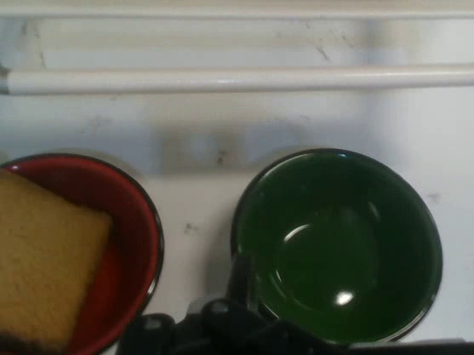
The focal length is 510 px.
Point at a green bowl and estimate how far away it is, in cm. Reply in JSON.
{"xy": [339, 244], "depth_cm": 42.5}
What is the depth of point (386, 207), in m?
0.414
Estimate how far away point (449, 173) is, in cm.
47.8
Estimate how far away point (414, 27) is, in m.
0.564
